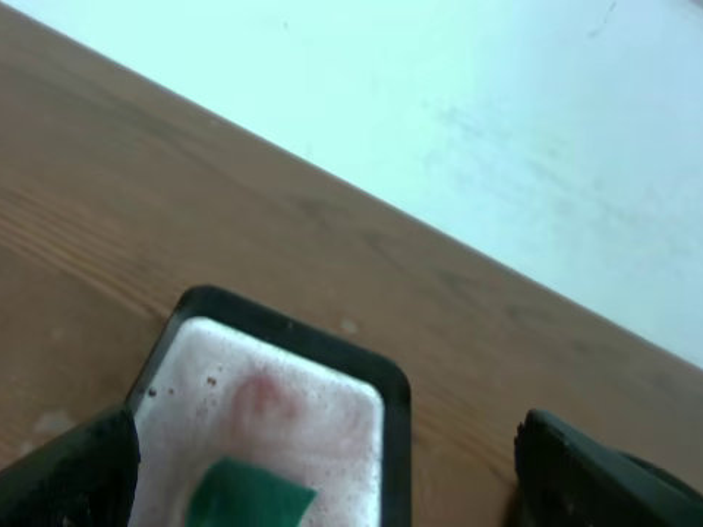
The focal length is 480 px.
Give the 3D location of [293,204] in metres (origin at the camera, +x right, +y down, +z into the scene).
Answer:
(-0.067, -0.068, 0.542)

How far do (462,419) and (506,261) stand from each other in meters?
0.30

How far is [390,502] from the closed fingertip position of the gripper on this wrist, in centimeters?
26.1

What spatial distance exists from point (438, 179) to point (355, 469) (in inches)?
15.23

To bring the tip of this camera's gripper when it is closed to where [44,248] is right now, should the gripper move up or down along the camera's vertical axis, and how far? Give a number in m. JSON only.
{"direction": "up", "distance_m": 0.046}

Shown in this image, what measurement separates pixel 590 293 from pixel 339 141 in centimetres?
40.9

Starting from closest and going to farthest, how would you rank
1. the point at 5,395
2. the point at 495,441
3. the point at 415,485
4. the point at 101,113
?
1. the point at 5,395
2. the point at 415,485
3. the point at 495,441
4. the point at 101,113

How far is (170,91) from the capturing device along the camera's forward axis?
0.58 meters

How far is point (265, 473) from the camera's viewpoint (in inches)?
10.83

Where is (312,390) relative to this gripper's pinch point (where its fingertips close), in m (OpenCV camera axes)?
(-0.024, 0.062, 0.265)

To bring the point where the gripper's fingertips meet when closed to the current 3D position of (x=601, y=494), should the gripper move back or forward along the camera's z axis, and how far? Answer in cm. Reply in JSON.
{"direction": "back", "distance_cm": 2.5}

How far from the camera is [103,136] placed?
47.2 cm

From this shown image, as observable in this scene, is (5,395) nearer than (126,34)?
Yes

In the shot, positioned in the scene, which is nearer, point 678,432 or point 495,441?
point 495,441

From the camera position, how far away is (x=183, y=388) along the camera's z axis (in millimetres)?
311

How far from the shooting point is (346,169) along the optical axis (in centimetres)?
61.4

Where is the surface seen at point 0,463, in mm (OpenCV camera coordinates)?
(-188, 107, 243)

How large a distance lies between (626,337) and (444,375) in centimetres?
38.6

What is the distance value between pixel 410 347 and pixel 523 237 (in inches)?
10.74

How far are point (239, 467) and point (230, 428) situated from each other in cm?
4.3

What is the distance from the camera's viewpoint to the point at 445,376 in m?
0.46

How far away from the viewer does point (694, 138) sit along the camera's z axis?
1.779ft

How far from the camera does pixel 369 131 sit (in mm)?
580

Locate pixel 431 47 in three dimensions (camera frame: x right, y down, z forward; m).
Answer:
(0.085, -0.233, 0.517)

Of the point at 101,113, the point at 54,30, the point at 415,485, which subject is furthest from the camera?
the point at 54,30

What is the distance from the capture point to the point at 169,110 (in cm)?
56.1

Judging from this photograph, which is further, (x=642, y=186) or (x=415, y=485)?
(x=642, y=186)
